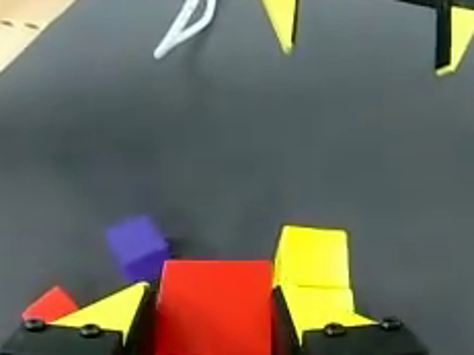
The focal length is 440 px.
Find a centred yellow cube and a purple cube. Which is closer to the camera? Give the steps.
Centred yellow cube: pixel (312, 253), depth ≈ 18.2 cm
Purple cube: pixel (140, 247), depth ≈ 25.1 cm
Comparison: 18.2 < 25.1
Answer: centred yellow cube
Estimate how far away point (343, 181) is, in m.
0.334
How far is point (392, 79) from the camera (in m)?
0.443
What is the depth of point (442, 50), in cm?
21.5
